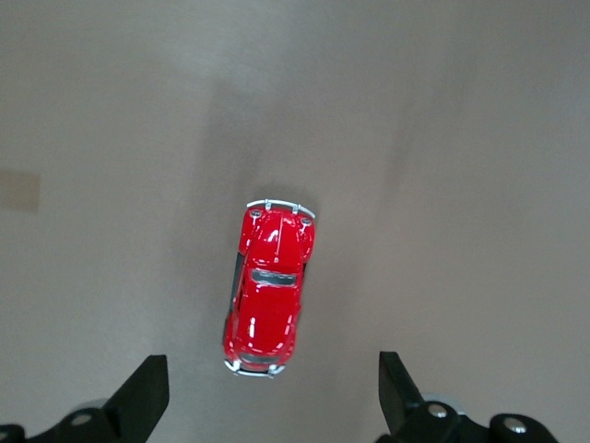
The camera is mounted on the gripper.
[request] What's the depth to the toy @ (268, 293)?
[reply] The range from the camera to the toy @ (268, 293) is 20.8 centimeters.
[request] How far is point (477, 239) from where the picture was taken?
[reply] The range from the camera to point (477, 239) is 25.6 centimeters.
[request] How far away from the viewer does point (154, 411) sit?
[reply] The estimated depth of point (154, 411) from the camera is 13.5 centimeters.
